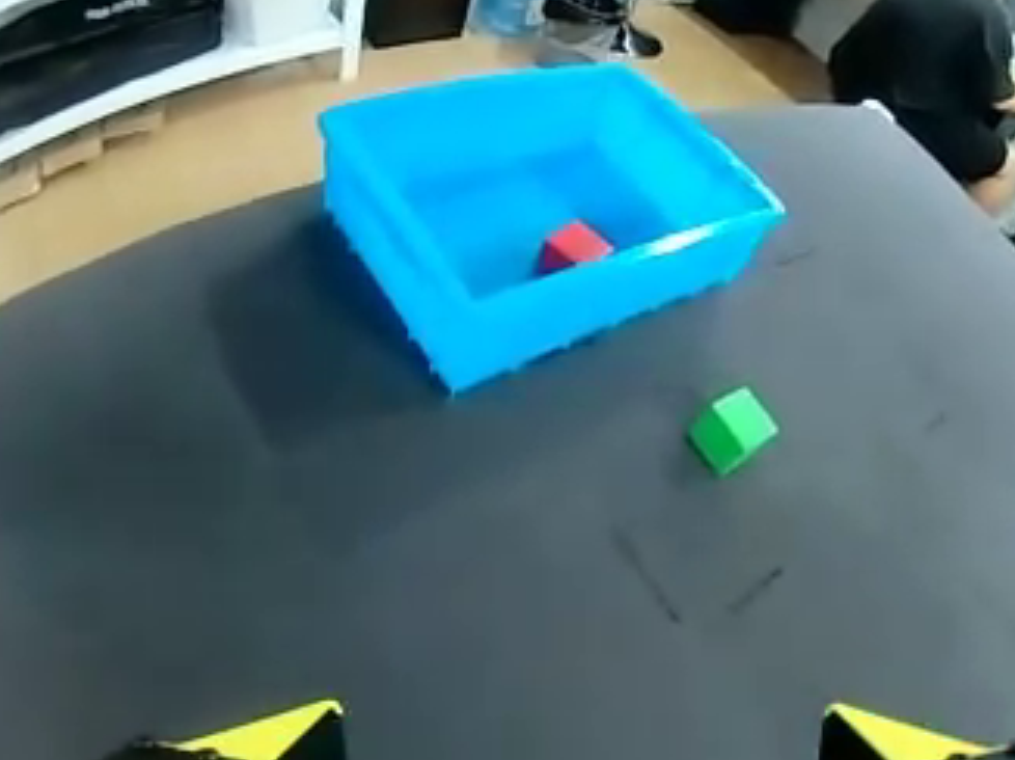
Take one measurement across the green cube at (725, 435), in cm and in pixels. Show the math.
Real size ≈ 4.1 cm
Opposite edges: (700, 455), (761, 407)
Size in the image = sqrt((761 - 700)^2 + (455 - 407)^2) = 78 px
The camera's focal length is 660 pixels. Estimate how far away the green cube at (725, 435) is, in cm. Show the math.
Depth = focal length * real size / size in the image = 660 * 4.1 / 78 = 34.7 cm
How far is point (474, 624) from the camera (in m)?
0.271
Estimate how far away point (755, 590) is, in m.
0.318
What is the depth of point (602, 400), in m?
0.344
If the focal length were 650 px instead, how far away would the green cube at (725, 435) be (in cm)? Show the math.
Depth = focal length * real size / size in the image = 650 * 4.1 / 78 = 34.2 cm
